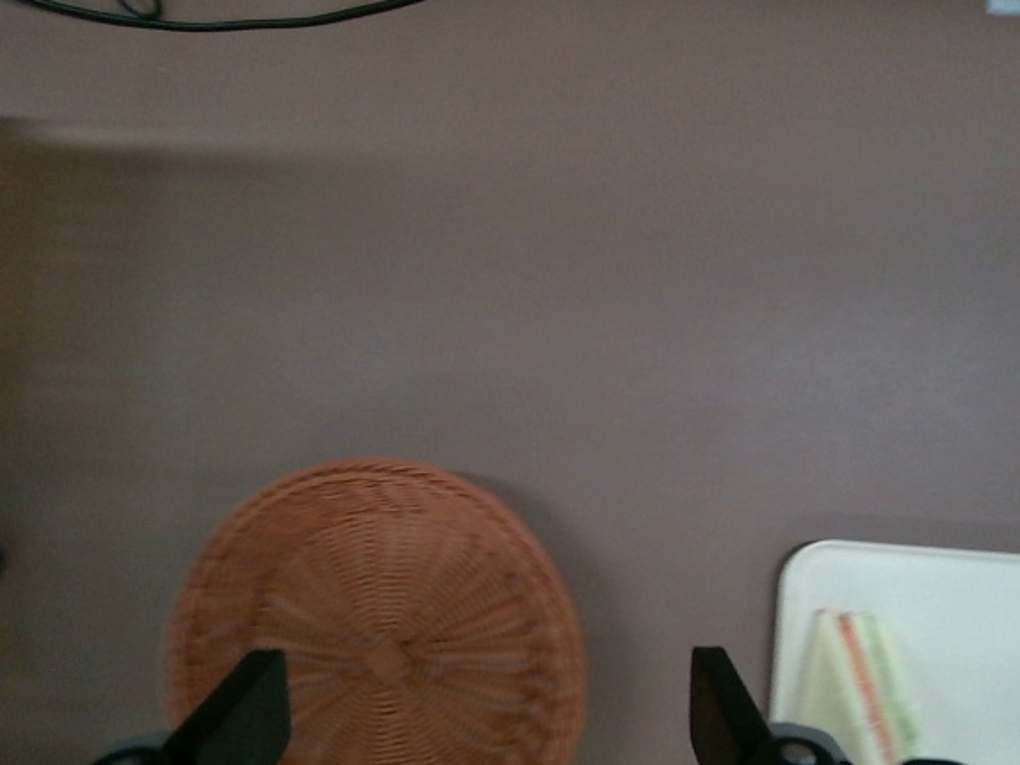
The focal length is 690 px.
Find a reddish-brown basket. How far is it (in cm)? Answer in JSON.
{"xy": [413, 603], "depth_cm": 50.8}
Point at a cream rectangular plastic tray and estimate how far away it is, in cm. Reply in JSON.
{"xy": [1019, 644], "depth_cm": 48.1}
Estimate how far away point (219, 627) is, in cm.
49.9
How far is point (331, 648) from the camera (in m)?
0.513
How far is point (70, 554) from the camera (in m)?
0.547
